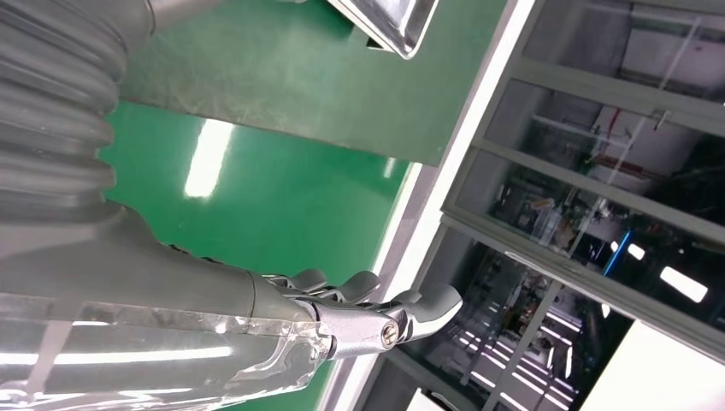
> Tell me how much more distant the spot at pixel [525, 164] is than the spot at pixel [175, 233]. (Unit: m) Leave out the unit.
2.02
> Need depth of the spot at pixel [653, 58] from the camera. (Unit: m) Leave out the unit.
2.11
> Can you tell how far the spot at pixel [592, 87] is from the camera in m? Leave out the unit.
2.21
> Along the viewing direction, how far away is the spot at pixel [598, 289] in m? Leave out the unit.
2.17
